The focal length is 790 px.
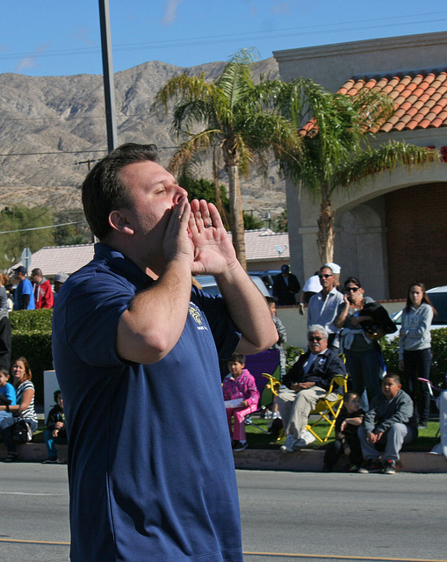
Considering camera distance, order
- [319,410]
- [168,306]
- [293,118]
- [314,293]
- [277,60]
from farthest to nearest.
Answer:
[277,60], [293,118], [314,293], [319,410], [168,306]

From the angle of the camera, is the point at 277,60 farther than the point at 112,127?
Yes

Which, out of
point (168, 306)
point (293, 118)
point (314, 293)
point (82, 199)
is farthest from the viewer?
point (293, 118)

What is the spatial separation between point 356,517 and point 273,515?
2.51ft

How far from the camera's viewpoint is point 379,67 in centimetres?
2300

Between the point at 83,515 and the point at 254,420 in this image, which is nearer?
the point at 83,515

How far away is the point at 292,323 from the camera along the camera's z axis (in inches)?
753

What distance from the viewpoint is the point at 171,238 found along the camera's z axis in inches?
91.5

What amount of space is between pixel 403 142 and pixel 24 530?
1526cm

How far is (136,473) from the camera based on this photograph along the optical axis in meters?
2.13

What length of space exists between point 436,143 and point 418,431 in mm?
11147

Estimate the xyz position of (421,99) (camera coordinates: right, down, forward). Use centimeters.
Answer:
(527, -481, 2108)

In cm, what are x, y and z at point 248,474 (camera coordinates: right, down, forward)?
(30, 240, 985)

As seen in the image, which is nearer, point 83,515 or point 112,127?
point 83,515

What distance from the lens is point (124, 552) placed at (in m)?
2.08

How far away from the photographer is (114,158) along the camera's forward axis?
2477mm

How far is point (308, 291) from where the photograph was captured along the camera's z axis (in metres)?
12.6

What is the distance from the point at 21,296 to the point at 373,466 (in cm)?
1039

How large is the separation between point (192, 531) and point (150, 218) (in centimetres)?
91

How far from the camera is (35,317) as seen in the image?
54.6 ft

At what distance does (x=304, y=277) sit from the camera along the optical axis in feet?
73.6

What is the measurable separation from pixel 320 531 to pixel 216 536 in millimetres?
4595

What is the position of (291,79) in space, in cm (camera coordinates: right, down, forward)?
(195, -580, 2286)
